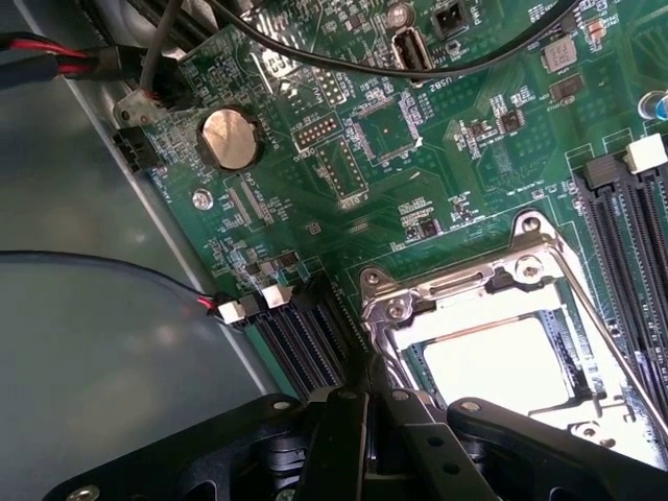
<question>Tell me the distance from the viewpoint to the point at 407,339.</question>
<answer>15.0 centimetres</answer>
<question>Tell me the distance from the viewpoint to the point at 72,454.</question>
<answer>10.4 centimetres</answer>
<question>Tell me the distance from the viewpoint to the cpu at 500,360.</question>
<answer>14.5 centimetres</answer>
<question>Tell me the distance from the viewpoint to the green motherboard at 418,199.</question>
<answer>13.7 centimetres</answer>
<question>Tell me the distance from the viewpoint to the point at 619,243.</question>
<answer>12.5 centimetres</answer>
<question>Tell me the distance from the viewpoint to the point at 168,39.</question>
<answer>14.1 centimetres</answer>
